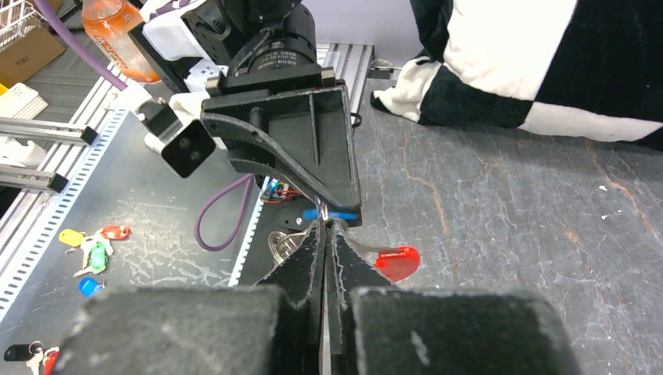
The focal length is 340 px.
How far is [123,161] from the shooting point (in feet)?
2.05

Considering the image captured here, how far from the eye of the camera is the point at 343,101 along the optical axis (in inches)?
8.72

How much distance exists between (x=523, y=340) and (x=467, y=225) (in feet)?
1.63

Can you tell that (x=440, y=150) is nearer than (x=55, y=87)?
Yes

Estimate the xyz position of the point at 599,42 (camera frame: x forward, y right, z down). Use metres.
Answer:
(0.367, 0.295, -0.160)

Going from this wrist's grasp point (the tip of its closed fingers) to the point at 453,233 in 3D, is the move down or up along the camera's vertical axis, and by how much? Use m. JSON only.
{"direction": "down", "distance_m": 0.048}

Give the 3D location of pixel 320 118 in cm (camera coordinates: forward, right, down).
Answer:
(22.3, -0.6, -4.6)

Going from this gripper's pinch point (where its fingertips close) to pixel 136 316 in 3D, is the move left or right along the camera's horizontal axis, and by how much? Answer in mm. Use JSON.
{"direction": "left", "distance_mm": 16}

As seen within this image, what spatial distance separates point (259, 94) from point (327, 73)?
0.153 ft

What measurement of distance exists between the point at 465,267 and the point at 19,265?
2.306 ft

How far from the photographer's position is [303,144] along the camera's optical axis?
216 millimetres

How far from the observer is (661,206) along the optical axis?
46.5cm

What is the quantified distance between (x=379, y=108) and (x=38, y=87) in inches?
91.19

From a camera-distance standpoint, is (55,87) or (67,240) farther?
(55,87)

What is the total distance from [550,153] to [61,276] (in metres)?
0.79

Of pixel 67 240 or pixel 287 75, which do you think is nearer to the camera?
pixel 287 75

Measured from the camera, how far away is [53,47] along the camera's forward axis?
207.3 centimetres

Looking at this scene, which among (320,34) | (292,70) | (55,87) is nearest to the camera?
(292,70)

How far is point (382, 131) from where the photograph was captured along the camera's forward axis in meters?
0.58

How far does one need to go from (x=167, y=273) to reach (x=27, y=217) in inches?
12.18

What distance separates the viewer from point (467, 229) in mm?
486

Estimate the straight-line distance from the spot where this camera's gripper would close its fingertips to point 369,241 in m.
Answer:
0.36

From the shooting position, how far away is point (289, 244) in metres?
0.50

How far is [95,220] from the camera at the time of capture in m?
0.57

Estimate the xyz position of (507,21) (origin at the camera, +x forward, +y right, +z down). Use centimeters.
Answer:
(39.3, 20.9, -19.6)

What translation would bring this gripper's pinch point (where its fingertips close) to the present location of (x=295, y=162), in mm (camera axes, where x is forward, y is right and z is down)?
(59, -20, -33)

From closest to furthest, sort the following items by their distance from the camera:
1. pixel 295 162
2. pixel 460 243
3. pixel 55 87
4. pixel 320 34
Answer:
pixel 295 162, pixel 460 243, pixel 320 34, pixel 55 87
